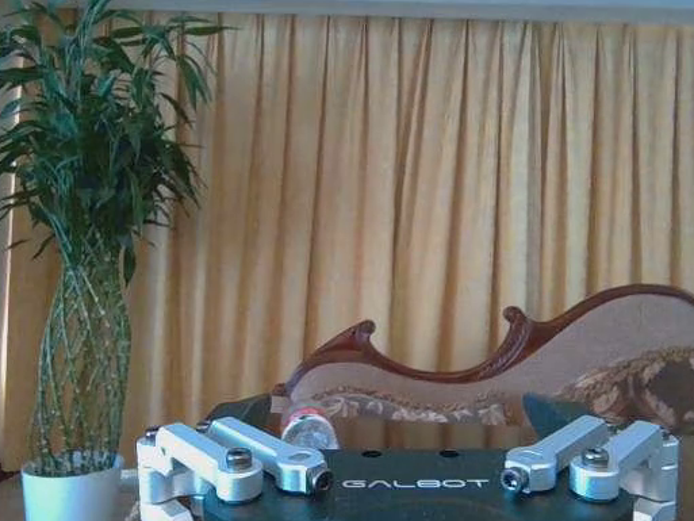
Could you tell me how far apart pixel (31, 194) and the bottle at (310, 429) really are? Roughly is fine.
6 feet
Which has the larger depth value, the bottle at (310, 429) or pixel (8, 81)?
Pixel (8, 81)
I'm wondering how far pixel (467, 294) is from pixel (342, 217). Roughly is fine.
2 feet
